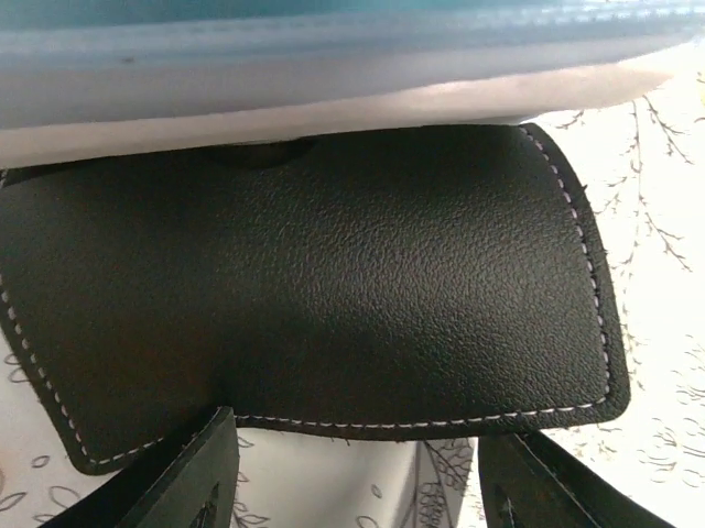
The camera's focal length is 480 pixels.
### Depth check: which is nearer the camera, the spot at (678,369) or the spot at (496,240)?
spot at (496,240)

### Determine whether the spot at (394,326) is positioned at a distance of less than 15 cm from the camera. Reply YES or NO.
YES.

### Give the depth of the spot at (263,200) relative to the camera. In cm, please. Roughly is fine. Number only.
8

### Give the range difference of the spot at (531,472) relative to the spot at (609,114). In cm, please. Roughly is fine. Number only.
-5

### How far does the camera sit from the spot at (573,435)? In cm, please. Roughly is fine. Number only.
11

